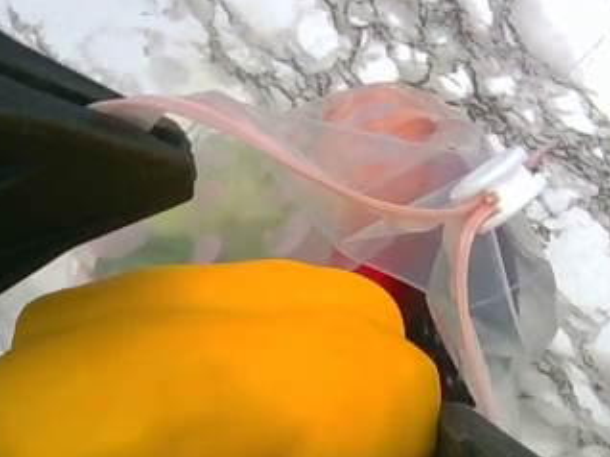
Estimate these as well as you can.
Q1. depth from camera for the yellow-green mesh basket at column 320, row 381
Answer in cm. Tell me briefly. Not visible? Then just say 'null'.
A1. null

Q2. In terms of distance from the camera, by what margin does pixel column 513, row 48 exceed the yellow pepper at column 213, row 454, in cm? Tell me briefly. Not visible? Then just say 'null'.
A2. I'd say 33.3 cm.

Q3. At what distance from the camera does pixel column 388, row 431 appear, in cm? Tell me briefly.
A3. 12.1 cm from the camera.

